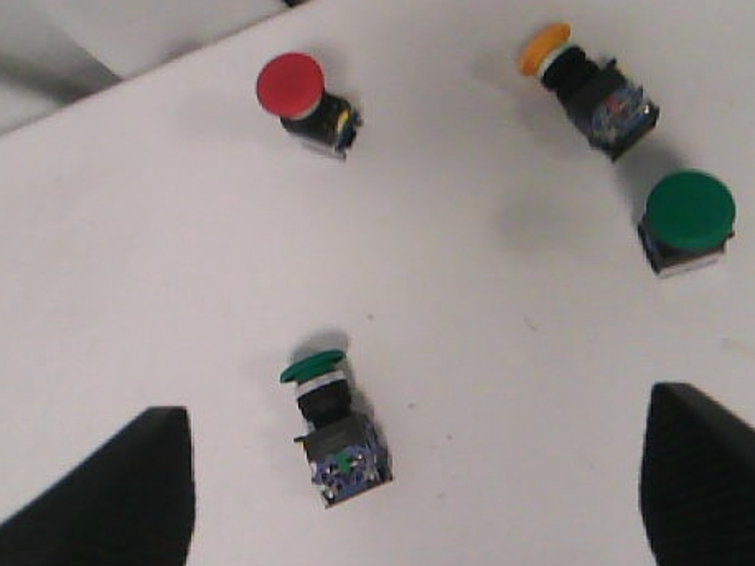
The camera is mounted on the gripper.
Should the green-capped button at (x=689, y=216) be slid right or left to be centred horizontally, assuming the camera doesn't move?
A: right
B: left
B

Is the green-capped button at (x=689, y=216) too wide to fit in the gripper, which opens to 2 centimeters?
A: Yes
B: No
A

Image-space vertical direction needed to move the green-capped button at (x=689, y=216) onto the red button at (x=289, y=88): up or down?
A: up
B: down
A

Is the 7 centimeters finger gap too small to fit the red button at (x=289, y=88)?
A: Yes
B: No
B

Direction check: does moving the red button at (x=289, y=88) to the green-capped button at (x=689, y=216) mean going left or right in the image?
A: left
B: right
B

